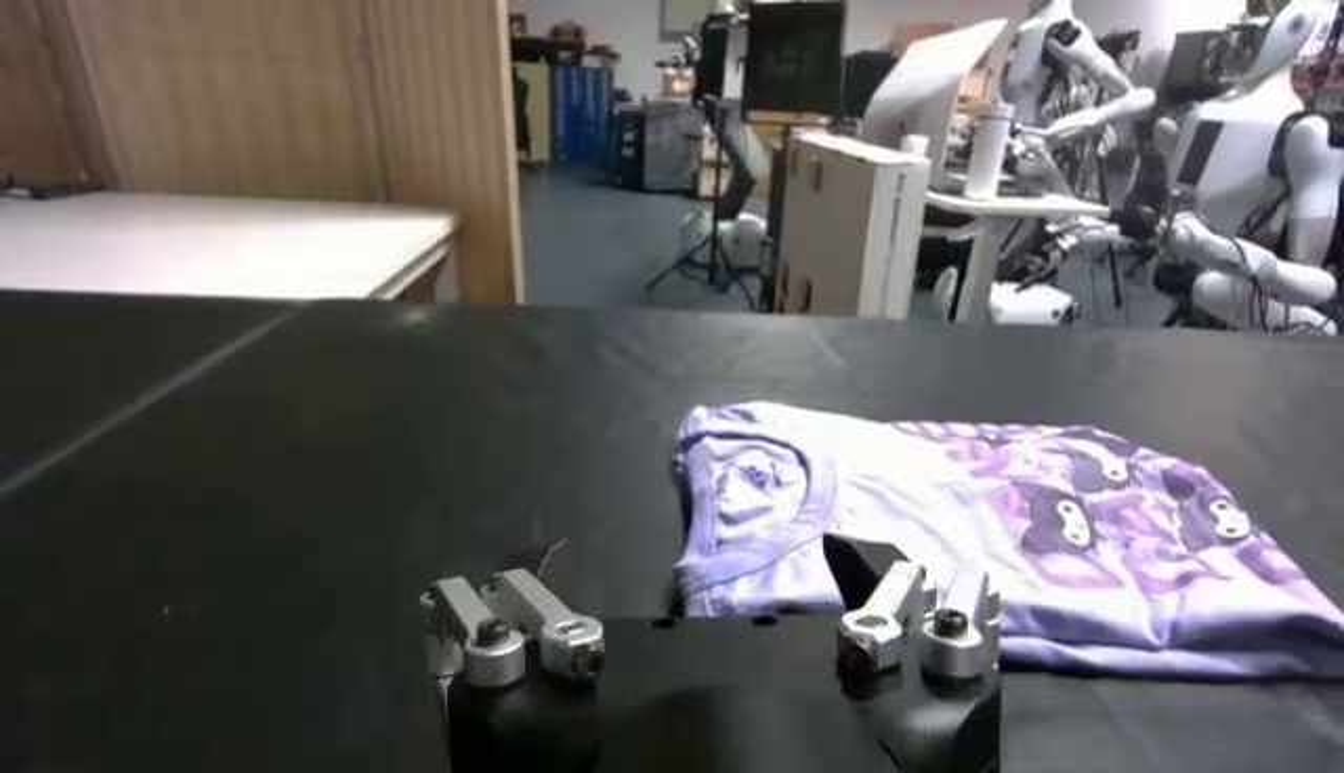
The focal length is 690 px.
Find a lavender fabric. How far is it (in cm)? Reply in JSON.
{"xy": [1149, 589], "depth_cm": 31.6}
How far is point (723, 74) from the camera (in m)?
3.067
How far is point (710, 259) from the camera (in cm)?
367.4
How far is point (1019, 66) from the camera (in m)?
2.674
